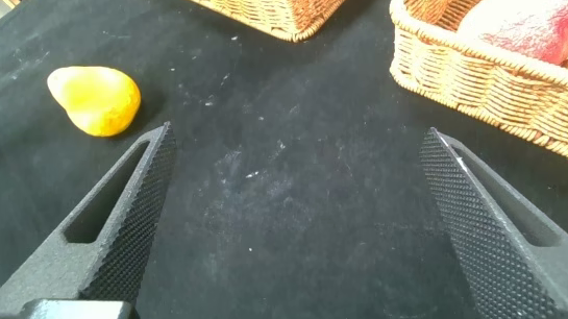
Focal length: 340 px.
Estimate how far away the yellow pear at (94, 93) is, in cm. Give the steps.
Real span: about 7.0 cm
Edges: (94, 66), (94, 136)
Span in the image = 136 - 66 = 70 px
Depth = focal length * real span / span in the image = 340 * 7.0 / 70 = 34.0 cm
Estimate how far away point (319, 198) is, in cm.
26.6
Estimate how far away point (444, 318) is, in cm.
20.4
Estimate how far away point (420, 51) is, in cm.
24.9
